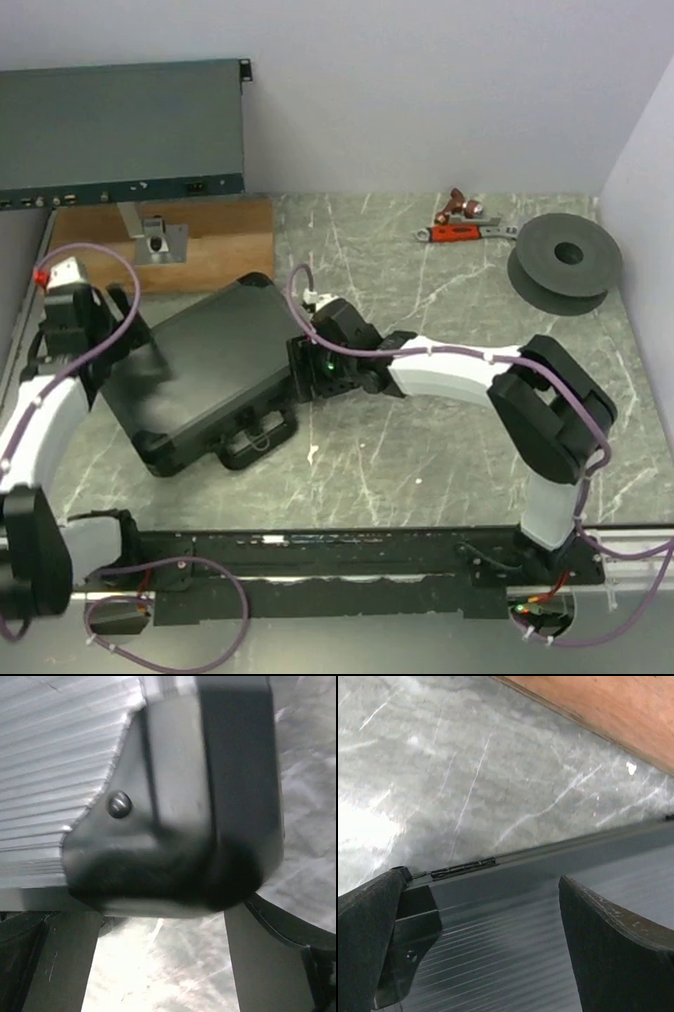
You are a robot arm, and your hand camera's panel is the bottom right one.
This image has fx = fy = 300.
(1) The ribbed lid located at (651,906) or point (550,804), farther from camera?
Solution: point (550,804)
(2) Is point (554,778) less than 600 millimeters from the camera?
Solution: yes
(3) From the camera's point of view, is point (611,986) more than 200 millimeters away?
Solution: no
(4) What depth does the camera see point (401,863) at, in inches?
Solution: ~9.3 inches
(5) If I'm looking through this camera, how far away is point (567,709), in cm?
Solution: ~26.7 centimeters
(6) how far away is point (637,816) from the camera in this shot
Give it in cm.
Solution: ~30.2 centimeters
